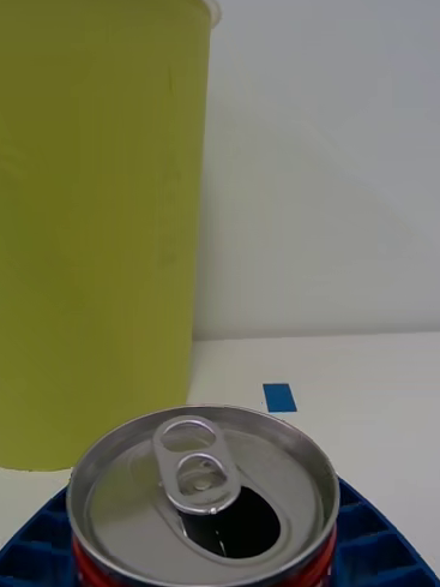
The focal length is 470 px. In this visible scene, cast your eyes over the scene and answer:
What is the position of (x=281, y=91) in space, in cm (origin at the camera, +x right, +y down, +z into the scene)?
(4.5, -14.7, 35.6)

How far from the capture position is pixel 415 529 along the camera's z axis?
210mm

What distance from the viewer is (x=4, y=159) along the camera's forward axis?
18.7 centimetres

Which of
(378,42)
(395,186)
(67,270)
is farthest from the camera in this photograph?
(395,186)

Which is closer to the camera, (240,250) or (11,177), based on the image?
(11,177)

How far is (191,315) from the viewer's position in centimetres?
29.1

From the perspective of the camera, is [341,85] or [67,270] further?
[341,85]

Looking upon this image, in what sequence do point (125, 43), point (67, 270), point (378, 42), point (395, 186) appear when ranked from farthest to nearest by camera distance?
point (395, 186)
point (378, 42)
point (67, 270)
point (125, 43)

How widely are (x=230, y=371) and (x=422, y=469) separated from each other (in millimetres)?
153

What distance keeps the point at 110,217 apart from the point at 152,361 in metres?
0.085

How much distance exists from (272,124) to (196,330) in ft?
0.584

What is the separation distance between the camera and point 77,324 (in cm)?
22.3

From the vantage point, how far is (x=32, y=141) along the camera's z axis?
18.7 centimetres

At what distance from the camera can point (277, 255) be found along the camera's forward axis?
1.305ft

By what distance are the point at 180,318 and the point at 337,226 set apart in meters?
0.185

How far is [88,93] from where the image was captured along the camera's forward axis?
0.617 feet

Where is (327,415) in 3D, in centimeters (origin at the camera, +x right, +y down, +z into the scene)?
(6.9, 7.9, 30.0)

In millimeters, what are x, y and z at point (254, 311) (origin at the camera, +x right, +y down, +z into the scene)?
(30, 16, 413)

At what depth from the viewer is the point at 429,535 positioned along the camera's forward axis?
206 mm

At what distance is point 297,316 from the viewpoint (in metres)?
0.418

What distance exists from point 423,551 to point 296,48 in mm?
324

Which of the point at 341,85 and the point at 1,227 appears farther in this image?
the point at 341,85

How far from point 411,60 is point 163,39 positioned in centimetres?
23.5
